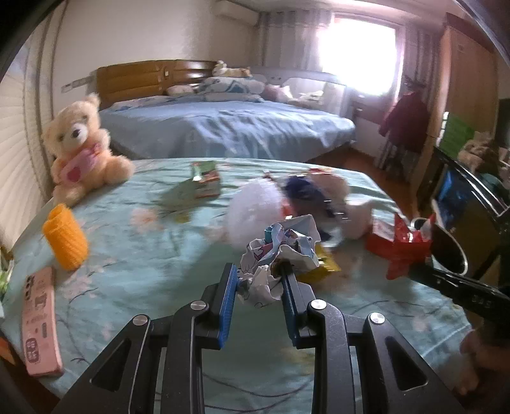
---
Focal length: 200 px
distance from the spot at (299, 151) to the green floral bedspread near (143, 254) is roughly 34.8 inches
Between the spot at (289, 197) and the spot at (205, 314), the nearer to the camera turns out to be the spot at (205, 314).
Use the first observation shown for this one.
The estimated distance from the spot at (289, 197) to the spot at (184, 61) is 108.3 inches.
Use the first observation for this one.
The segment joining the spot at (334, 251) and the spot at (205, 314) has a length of 8.0 inches.
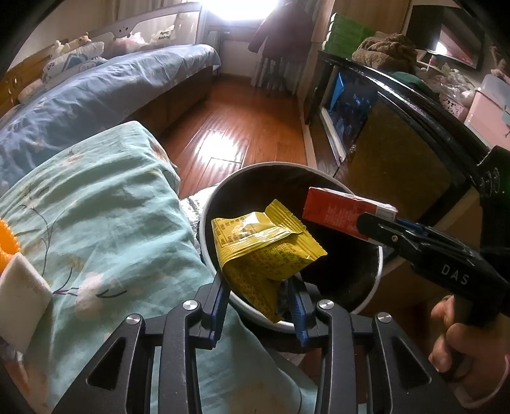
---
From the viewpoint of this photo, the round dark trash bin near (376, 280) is 6.5 inches away.
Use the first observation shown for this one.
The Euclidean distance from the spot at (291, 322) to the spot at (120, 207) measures 11.5 inches.
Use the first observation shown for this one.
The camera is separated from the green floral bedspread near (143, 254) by 7.6 inches.
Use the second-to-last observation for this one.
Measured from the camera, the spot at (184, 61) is 70.7 inches away.
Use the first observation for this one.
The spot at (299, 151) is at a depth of 36.2 inches.
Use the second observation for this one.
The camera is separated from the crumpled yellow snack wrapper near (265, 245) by 3.7 inches.
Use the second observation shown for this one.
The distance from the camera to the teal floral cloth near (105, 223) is 5.4 inches.
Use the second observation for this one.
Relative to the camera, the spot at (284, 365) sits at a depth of 5.3 inches.
